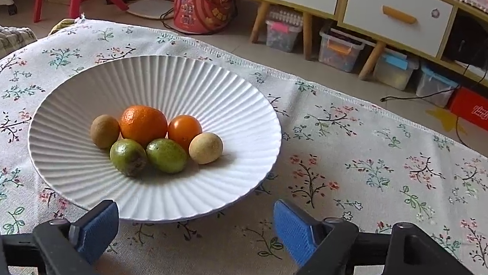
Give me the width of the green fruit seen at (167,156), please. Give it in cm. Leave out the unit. 3
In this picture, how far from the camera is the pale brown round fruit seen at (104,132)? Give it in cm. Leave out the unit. 27
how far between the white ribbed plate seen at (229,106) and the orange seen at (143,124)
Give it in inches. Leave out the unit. 3
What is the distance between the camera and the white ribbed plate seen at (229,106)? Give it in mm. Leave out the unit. 308
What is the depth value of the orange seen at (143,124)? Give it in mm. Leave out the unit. 263
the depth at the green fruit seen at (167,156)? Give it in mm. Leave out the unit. 250
